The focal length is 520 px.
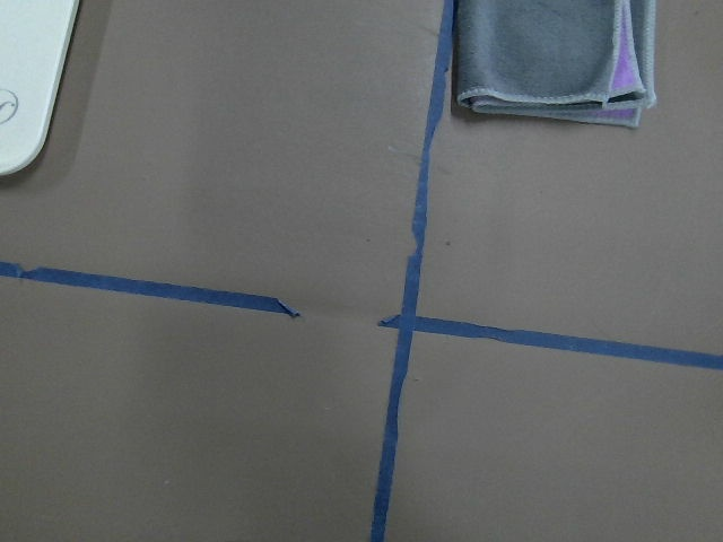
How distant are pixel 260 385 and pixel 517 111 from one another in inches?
10.15

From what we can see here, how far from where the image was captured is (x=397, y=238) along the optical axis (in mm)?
360

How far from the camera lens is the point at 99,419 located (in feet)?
1.160

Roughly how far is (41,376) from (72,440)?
0.049 metres

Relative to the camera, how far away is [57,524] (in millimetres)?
349

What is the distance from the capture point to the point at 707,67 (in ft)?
1.205

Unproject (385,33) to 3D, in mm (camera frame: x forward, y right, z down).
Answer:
(370, 16, -167)

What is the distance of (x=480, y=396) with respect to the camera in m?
0.353

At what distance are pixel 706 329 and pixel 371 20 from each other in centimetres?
31.6

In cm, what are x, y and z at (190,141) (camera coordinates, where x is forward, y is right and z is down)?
(36.5, -12.1, -8.9)

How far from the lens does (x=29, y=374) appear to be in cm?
35.6

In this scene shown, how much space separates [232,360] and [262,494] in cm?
9.1

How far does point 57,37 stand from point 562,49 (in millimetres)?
354

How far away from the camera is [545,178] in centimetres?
36.2

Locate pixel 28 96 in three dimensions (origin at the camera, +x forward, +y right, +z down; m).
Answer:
(0.366, -0.235, -0.122)

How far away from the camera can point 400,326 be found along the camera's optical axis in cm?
35.6

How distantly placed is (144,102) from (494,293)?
0.278 m

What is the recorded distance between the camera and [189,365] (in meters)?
0.356
